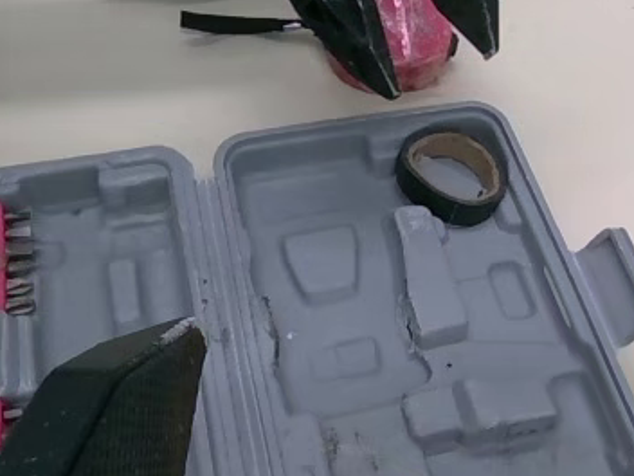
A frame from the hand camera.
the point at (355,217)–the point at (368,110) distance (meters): 0.06
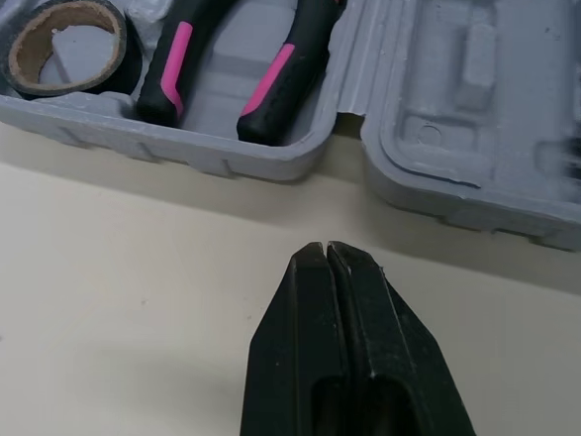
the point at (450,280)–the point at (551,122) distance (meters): 0.06
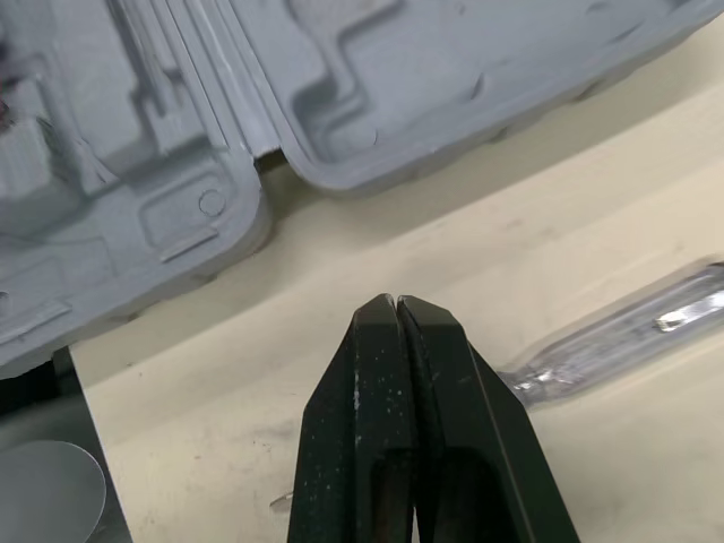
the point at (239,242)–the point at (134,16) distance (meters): 0.08
